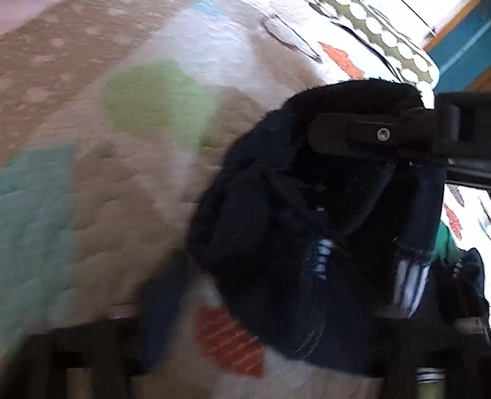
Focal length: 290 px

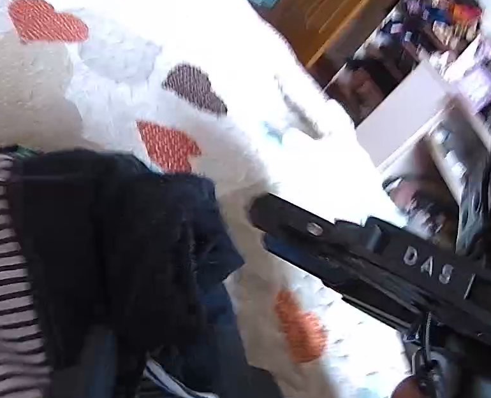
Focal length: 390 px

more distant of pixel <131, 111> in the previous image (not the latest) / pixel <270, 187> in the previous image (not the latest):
pixel <131, 111> in the previous image (not the latest)
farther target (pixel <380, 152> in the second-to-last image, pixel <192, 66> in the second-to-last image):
pixel <192, 66> in the second-to-last image
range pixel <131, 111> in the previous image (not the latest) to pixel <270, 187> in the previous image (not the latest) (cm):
10.0
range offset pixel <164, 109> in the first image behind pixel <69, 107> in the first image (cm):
4.2
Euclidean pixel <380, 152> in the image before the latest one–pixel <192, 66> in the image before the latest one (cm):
17.1
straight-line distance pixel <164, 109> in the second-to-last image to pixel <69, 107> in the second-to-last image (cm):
6.2
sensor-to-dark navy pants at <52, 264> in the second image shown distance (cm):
15.1
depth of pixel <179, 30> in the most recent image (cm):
48.4
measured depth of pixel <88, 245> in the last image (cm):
16.0
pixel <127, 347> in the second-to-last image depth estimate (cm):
7.3
